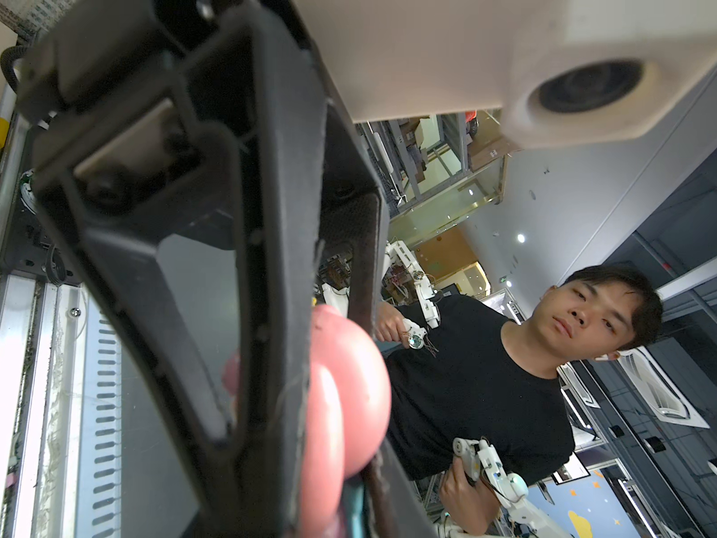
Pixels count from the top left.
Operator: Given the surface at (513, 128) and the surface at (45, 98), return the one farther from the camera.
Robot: The surface at (513, 128), by depth.
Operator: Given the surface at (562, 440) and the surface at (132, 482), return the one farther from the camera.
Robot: The surface at (562, 440), by depth.
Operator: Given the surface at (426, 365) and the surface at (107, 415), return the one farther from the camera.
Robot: The surface at (426, 365), by depth.
